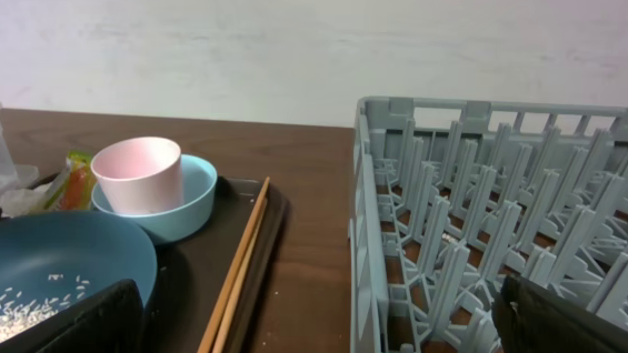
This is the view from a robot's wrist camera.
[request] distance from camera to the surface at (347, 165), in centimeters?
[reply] 50.6 cm
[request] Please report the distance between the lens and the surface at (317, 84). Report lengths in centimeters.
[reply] 59.2 cm
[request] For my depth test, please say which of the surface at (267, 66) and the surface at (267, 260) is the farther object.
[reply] the surface at (267, 66)
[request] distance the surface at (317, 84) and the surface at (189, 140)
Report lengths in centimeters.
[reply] 22.3 cm
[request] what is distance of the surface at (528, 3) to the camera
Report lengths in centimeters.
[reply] 50.1 cm
